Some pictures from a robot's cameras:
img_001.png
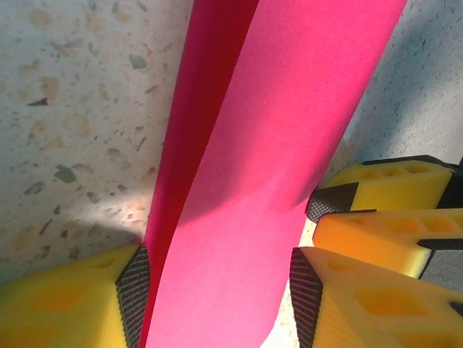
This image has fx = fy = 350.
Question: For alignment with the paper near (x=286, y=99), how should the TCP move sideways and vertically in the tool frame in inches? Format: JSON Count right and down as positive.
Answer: {"right_in": 0.8, "down_in": -1.4}

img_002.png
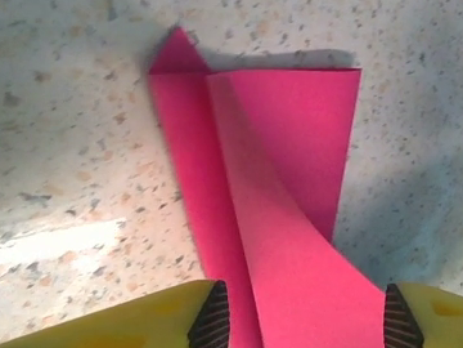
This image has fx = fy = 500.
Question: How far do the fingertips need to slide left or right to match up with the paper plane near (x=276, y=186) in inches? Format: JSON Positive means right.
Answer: {"right_in": -0.4}

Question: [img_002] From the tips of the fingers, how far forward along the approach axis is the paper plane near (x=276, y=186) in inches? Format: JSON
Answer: {"value_in": 2.3}

